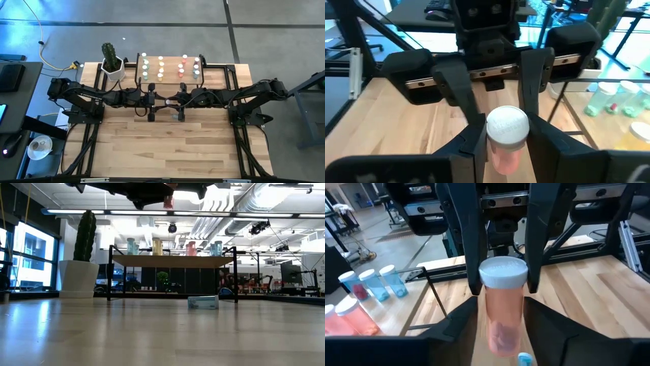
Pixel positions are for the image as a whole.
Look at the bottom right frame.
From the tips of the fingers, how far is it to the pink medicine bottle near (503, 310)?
5mm.

